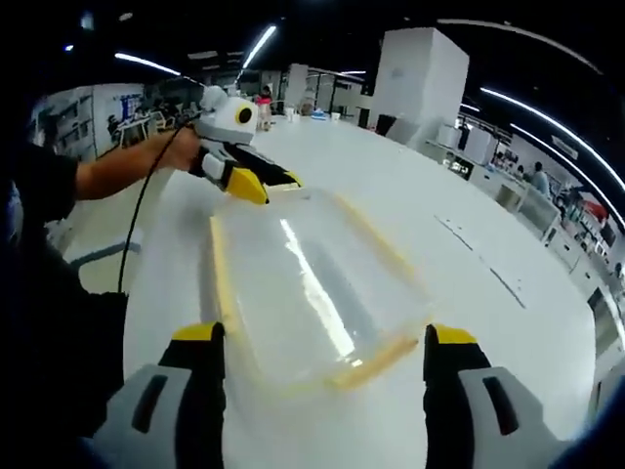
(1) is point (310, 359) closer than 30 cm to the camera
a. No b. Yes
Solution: b.
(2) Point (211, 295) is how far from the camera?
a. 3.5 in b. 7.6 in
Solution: b.
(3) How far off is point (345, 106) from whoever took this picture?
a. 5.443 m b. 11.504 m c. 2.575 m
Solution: a.
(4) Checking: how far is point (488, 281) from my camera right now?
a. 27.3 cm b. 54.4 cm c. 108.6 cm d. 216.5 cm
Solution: a.
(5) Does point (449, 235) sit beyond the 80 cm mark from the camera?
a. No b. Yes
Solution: a.
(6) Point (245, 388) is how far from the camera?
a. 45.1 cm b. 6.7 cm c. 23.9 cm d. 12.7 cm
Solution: d.
